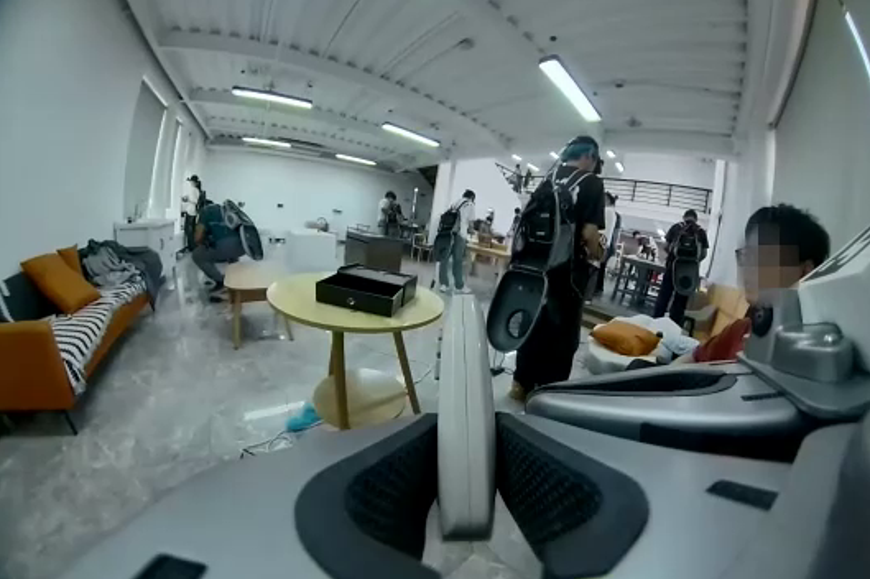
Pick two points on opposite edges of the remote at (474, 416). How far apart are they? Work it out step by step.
Physical size ≈ 2.1 cm
Opposite edges: (438, 416), (494, 416)
Size in pixels = 494 - 438 = 56 px
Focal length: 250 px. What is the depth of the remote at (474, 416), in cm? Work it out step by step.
Distance from the camera = focal length · physical size / size in pixels = 250 · 2.1 / 56 = 9.4 cm
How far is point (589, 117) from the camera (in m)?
2.528
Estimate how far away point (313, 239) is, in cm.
424.7
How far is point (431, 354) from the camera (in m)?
2.085
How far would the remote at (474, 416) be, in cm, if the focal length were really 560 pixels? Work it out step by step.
Distance from the camera = focal length · physical size / size in pixels = 560 · 2.1 / 56 = 21.0 cm
